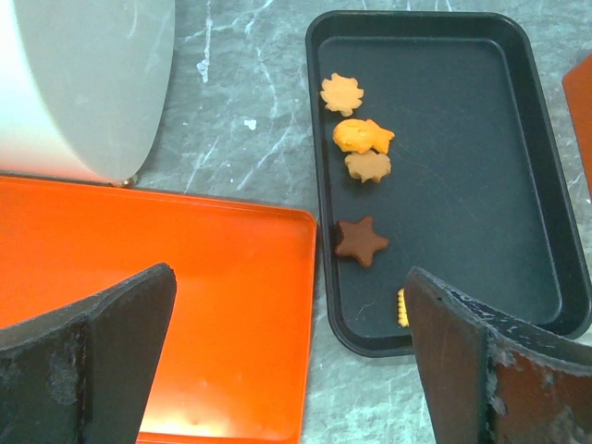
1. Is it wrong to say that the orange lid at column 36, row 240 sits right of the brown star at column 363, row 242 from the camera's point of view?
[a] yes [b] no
[a]
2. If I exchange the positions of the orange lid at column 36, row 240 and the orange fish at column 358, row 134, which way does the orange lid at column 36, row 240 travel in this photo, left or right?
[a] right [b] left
[a]
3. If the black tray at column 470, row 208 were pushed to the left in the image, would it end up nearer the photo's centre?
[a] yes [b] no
[a]
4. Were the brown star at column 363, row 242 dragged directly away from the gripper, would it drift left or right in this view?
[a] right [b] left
[a]
